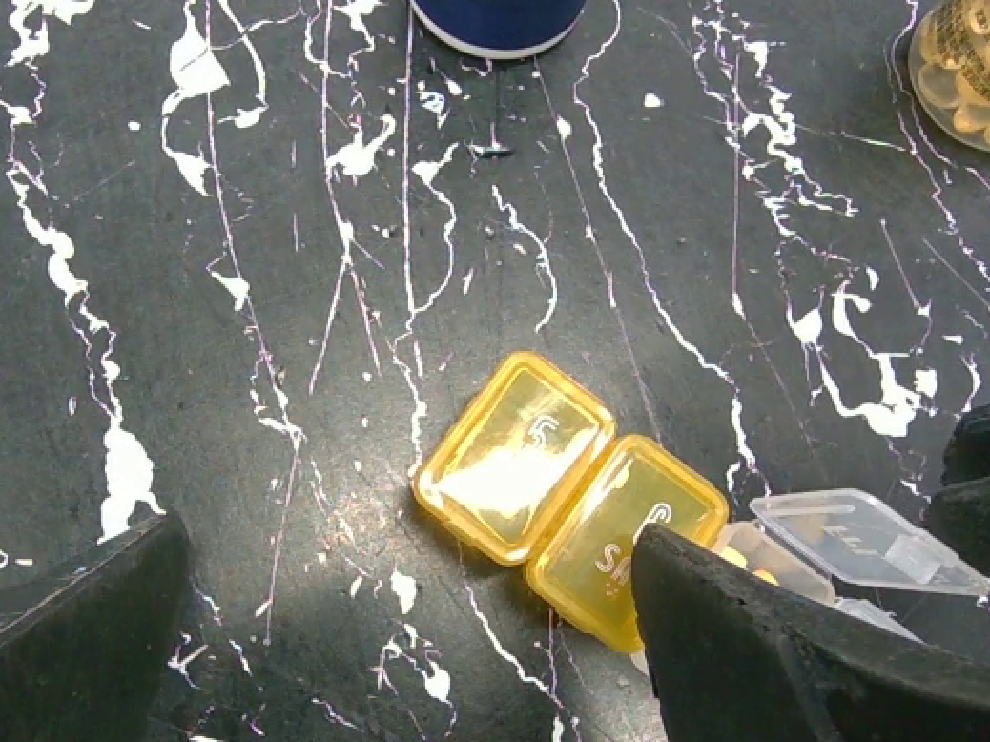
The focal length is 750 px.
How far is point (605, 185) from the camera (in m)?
0.195
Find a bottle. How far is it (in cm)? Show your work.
Location: (489, 21)
Endpoints: (424, 22), (575, 22)
Apparent span = 575 - 424 = 151 px
Physical span ≈ 3.9 cm
Depth = focal length · physical span / apparent span = 750 · 3.9 / 151 = 19.4 cm
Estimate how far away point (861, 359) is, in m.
0.192
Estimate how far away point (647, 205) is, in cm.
19.5
